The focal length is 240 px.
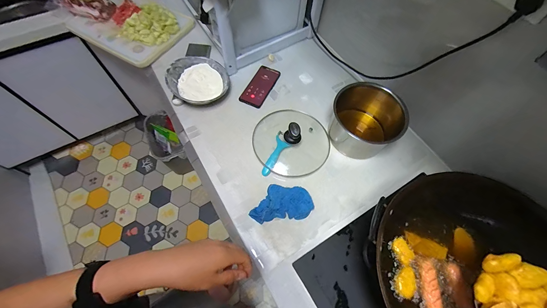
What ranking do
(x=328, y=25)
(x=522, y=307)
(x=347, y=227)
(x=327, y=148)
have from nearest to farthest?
(x=522, y=307)
(x=347, y=227)
(x=327, y=148)
(x=328, y=25)

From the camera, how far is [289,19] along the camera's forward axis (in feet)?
2.782

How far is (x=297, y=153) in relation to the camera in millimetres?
697

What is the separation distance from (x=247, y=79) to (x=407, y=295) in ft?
2.323

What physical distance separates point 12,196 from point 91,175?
36.8 cm

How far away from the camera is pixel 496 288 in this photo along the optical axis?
0.391 metres

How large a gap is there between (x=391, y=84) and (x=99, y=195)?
1537 millimetres

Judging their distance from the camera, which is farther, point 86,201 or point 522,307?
point 86,201

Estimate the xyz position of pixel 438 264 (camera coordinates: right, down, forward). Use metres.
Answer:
(0.331, 0.221, 0.490)

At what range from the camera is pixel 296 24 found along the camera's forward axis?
2.878ft

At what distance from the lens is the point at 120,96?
1318 mm

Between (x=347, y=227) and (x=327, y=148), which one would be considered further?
(x=327, y=148)

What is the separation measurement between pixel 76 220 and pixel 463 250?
1.655 m

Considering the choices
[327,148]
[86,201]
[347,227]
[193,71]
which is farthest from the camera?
[86,201]

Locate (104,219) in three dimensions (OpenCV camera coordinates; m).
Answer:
(-0.909, 0.355, 1.316)

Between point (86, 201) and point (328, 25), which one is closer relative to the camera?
point (328, 25)

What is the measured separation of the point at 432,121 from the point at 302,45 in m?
0.507

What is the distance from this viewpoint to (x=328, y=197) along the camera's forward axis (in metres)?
0.649

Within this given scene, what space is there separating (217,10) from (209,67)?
0.197m

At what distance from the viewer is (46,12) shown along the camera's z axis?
85.0cm

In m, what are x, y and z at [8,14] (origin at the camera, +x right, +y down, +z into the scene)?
(-0.913, -0.479, 0.842)

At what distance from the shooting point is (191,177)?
56.35 inches

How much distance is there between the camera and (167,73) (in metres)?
0.741
